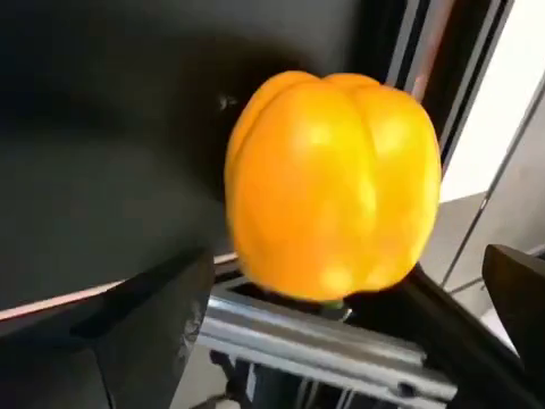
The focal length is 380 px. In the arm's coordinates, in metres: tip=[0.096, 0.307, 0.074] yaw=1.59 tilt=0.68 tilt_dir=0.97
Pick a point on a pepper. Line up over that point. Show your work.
Pepper: pixel (330, 186)
Going straight down, the gripper lands at: (335, 238)
Gap right in the image ~ 0.002 m
Gap up in the image ~ 0.014 m
Image right, in the arm's axes = (cos(yaw), sin(yaw)) = (cos(1.59), sin(1.59)) = (-0.019, 1.000)
Image up, in the arm's axes = (-sin(yaw), cos(yaw)) = (-1.000, -0.019)
Move = gap right * image right + gap up * image up = 0.002 * (-0.019, 1.000) + 0.014 * (-1.000, -0.019) = (-0.014, 0.002) m
Target = tip + move = (0.096, 0.307) + (-0.014, 0.002) = (0.082, 0.309) m
Length of the move = sqrt((-0.014)**2 + 0.002**2) = 0.014 m
Lined up to begin with (within 0.02 m)? 0.014 < 0.02, so yes
